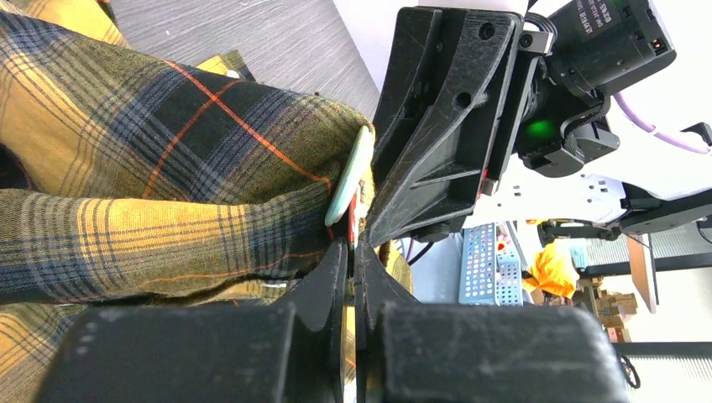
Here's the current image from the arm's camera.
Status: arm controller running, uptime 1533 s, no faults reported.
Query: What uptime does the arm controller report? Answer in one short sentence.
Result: The arm controller reports an uptime of 1533 s.
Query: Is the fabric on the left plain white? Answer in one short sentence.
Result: No, the fabric is not plain white.
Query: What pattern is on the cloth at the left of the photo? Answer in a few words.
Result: Plaid with orange stripes
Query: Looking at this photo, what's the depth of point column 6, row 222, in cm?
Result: 12.3
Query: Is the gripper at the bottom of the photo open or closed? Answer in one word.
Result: Closed
